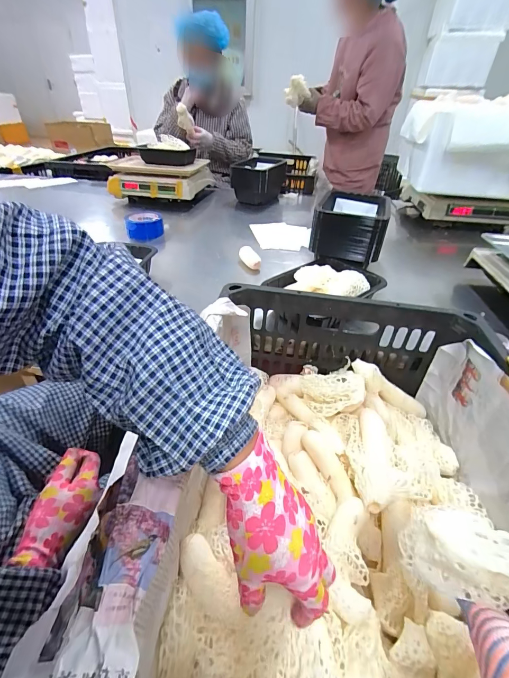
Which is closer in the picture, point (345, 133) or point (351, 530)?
point (351, 530)

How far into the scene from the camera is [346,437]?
1.600 feet

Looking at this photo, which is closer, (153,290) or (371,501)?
(153,290)

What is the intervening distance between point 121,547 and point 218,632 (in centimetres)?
17.6

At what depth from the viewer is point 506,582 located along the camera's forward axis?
220 millimetres

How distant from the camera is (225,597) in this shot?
0.32m

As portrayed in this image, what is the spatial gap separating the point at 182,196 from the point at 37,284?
3.160ft

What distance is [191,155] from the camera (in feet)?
3.66

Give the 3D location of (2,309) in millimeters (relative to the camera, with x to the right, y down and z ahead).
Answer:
(-164, -20, 202)

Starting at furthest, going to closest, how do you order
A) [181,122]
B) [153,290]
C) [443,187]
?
[181,122] > [443,187] > [153,290]

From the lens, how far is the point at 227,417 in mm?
231

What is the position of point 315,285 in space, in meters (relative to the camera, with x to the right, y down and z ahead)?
(0.115, -0.106, 0.603)

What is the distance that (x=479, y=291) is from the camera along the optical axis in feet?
2.52

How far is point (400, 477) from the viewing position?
39.1 cm

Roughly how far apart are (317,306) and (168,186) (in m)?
0.84

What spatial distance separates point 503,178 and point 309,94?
806mm

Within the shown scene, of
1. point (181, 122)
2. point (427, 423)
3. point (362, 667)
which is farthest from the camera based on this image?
point (181, 122)

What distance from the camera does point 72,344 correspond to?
222 millimetres

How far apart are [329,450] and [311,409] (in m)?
0.08

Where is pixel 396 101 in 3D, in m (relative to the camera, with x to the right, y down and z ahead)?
(0.589, -1.001, 1.283)

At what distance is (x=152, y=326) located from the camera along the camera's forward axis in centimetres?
23.3

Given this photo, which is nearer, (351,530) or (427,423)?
(351,530)

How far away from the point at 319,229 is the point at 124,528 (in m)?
0.65
